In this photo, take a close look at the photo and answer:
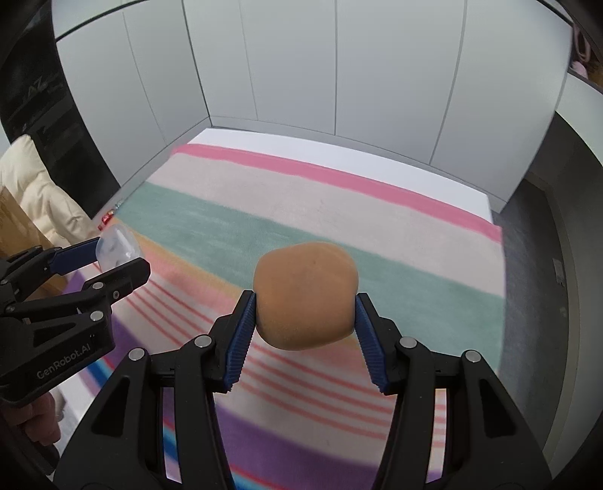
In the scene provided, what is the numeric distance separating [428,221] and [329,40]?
34.08 inches

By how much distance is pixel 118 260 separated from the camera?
5.28 inches

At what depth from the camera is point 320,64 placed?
77.8cm

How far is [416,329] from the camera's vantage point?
181 mm

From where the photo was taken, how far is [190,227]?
0.863ft

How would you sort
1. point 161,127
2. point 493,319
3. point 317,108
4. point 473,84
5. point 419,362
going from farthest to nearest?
1. point 161,127
2. point 317,108
3. point 473,84
4. point 493,319
5. point 419,362

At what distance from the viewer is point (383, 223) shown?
9.94 inches

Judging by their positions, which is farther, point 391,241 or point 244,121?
point 244,121

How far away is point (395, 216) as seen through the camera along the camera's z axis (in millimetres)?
258

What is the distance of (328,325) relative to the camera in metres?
0.107

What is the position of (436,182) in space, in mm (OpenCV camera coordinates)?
(193, -79, 290)

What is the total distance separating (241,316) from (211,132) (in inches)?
16.76

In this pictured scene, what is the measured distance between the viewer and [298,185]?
0.963 ft

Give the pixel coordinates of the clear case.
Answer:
(115, 245)

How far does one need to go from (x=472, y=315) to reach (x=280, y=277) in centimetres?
20.2

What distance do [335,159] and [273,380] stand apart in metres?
0.291

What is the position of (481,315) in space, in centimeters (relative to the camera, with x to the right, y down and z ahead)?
(18.5, 8.2, 17.8)

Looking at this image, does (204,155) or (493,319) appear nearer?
(493,319)
